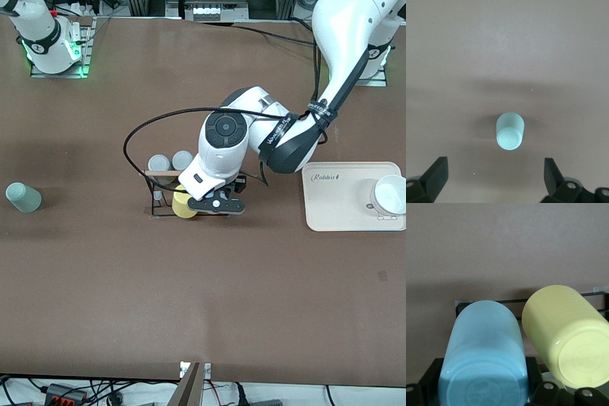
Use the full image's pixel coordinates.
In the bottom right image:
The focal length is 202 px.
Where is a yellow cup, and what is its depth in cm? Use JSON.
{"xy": [572, 335], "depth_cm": 14.0}
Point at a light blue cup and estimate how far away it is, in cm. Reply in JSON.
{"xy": [483, 358], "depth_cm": 12.0}
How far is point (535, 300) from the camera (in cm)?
19.7
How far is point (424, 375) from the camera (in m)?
0.13
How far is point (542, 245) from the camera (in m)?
0.29
